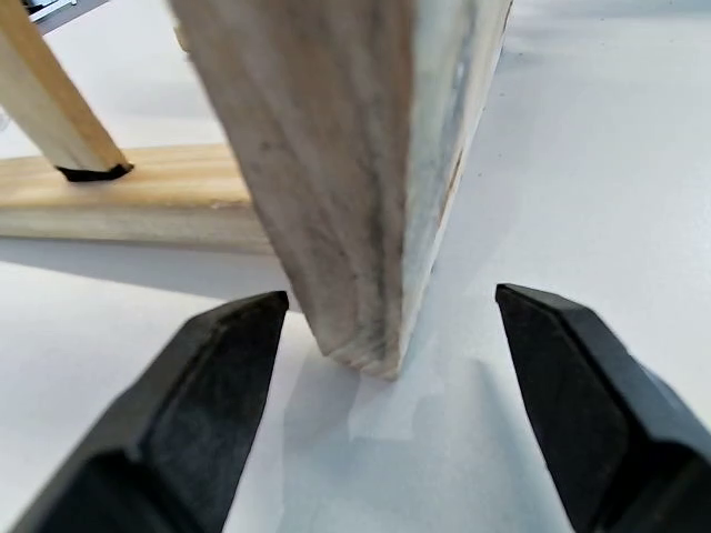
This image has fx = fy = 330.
which one closer to camera, pixel column 308, row 40 or pixel column 259, row 516? Return JSON.
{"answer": "pixel column 308, row 40"}

Estimate the camera's range to pixel column 403, row 43. I need it in m. Return JSON.
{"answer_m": 0.040}

does the camera sit more than 0.056 metres from pixel column 381, row 483
Return JSON.
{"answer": true}

How far away from the viewer does pixel column 501, row 423 sit in m? Return JSON.
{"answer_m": 0.104}

